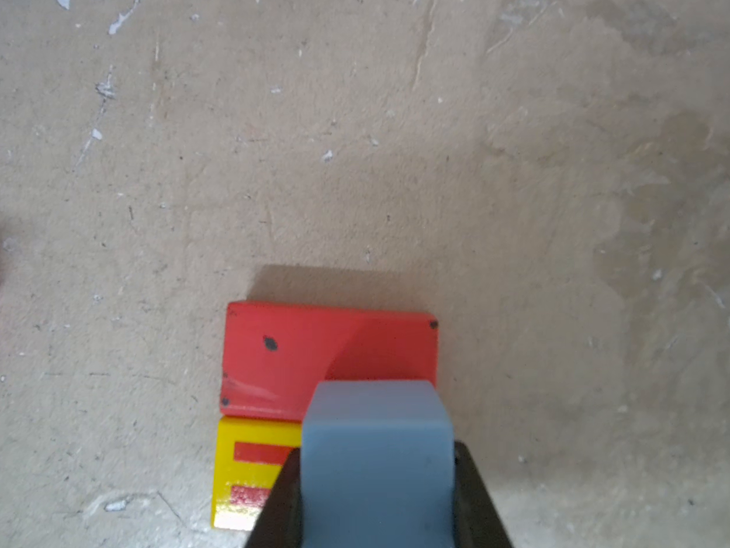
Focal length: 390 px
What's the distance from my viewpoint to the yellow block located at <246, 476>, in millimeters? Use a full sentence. Along the camera's viewing axis, the yellow block located at <246, 476> is 113 mm out.
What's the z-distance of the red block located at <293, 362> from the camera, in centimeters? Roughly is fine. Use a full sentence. Relative to the camera, the red block located at <293, 362> sits at a depth of 11 cm.
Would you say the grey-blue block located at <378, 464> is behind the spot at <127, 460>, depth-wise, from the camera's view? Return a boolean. false
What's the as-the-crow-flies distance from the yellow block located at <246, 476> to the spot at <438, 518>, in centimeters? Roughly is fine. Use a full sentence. Going straight from the yellow block located at <246, 476> to the spot at <438, 518> covers 6 cm.
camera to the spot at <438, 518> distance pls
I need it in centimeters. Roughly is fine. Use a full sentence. The distance between the lens and the spot at <438, 518> is 7 cm.
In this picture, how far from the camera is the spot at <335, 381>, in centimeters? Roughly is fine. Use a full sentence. The spot at <335, 381> sits 11 cm from the camera.
